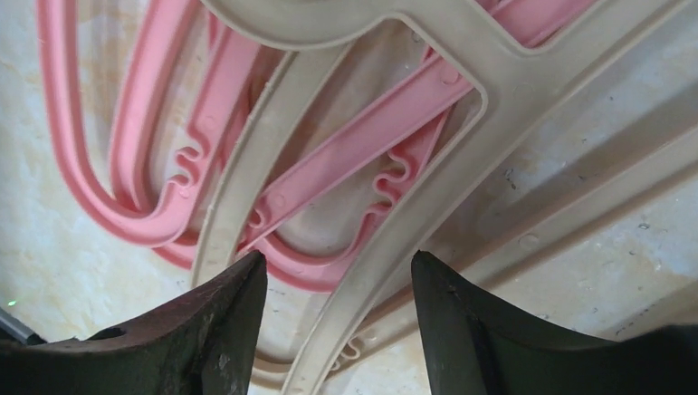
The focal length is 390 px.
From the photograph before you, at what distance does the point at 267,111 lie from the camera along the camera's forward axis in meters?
0.14

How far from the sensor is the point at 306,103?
0.14m

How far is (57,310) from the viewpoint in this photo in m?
0.27

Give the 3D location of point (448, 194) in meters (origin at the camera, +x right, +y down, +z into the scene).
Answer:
(0.034, -0.001, 0.132)

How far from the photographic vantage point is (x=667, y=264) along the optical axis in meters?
0.13

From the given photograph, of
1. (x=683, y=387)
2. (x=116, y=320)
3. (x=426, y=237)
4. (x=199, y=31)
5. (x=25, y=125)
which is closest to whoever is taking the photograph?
(x=683, y=387)

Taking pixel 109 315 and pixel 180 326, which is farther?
pixel 109 315

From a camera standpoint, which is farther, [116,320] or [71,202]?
[116,320]

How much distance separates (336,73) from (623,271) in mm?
125

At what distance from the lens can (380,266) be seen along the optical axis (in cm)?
14.9

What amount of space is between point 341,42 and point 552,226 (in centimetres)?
9.6

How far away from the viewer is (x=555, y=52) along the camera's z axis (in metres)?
0.11

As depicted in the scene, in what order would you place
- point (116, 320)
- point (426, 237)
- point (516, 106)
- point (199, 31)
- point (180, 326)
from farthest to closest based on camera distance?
1. point (116, 320)
2. point (199, 31)
3. point (426, 237)
4. point (516, 106)
5. point (180, 326)

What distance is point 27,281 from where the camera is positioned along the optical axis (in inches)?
10.64

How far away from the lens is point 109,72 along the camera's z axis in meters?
0.19

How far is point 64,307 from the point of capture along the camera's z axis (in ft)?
0.87

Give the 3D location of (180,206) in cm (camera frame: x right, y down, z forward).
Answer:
(-7.5, 0.4, 17.5)

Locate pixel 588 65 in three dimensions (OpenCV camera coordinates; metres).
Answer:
(0.067, -0.037, 0.108)

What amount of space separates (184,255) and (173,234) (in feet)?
0.05

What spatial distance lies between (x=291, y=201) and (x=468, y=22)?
89 mm

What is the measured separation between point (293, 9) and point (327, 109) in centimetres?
4.2

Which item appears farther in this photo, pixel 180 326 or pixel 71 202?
pixel 71 202

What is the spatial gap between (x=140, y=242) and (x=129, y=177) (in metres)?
0.03
